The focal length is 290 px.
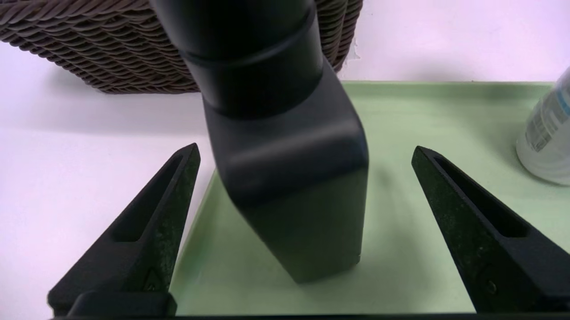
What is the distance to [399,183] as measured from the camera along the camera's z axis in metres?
0.163

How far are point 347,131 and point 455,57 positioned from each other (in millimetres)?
206

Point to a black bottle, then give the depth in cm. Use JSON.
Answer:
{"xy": [289, 177], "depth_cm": 6.2}

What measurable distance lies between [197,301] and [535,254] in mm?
139

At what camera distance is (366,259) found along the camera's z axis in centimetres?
14.2

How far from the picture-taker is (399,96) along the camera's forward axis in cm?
19.6

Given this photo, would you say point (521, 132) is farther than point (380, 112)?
No

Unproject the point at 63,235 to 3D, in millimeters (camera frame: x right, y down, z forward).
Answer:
(-145, 48, 186)

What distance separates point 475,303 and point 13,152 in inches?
13.29

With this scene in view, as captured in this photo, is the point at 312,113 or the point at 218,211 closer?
the point at 312,113

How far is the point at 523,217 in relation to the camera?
0.459 ft

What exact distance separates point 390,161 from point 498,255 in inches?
4.06

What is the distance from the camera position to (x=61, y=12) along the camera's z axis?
157mm

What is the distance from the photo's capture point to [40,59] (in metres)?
0.339

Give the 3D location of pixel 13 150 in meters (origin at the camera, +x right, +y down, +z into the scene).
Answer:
(-0.237, -0.010, 0.248)

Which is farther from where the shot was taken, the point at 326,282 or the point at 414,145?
the point at 414,145

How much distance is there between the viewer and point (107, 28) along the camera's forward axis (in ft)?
0.563

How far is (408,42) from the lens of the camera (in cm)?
23.5
